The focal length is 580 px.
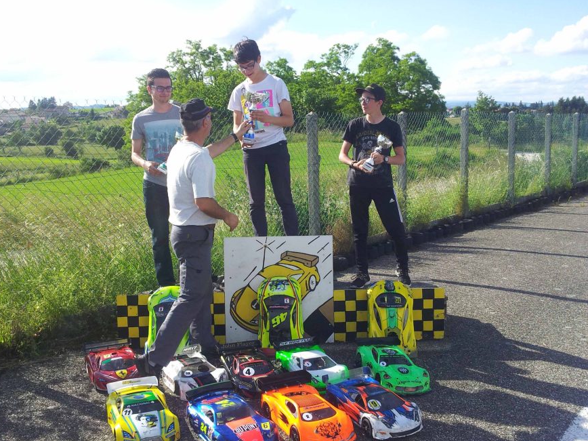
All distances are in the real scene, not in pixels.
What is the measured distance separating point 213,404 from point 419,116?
815 cm

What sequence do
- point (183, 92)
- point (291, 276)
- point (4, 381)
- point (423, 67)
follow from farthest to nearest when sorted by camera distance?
point (423, 67)
point (183, 92)
point (291, 276)
point (4, 381)

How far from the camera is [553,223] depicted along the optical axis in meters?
11.6

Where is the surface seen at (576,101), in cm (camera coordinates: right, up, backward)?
(2881, 1217, -6030)

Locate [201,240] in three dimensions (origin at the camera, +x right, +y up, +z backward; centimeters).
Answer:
(-69, -15, -428)

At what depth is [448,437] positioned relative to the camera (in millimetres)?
3541

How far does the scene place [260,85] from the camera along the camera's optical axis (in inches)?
217

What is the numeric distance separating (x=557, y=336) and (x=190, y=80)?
5058 cm

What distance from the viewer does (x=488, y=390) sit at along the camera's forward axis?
423 centimetres

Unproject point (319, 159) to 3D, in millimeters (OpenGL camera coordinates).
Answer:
(327, 789, -7502)

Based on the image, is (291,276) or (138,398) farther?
(291,276)

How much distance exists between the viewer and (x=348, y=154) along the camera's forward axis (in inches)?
241

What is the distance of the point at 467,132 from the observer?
445 inches

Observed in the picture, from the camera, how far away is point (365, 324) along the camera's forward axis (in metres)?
5.24

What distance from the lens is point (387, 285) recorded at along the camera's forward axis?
508 cm

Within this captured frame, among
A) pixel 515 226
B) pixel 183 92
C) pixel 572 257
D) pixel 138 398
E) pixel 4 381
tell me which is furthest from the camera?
pixel 183 92

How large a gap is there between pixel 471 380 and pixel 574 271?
4068 millimetres

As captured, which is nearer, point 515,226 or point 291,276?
point 291,276

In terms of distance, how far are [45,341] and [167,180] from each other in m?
2.02

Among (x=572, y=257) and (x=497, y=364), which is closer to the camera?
(x=497, y=364)

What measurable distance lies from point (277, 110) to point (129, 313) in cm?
233

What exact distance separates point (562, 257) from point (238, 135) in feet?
18.8

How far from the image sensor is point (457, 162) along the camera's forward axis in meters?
12.1
